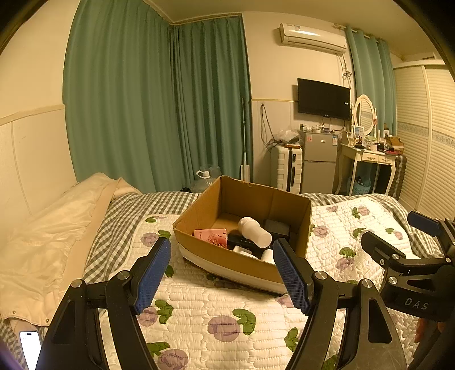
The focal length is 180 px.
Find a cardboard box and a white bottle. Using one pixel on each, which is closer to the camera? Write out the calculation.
Cardboard box: pixel (229, 199), depth ≈ 43.0 cm
White bottle: pixel (250, 228), depth ≈ 34.0 cm
Comparison: 34.0 < 43.0
Closer to the camera: white bottle
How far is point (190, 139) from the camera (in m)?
2.15
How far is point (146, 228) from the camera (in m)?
0.41
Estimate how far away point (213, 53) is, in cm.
165.8
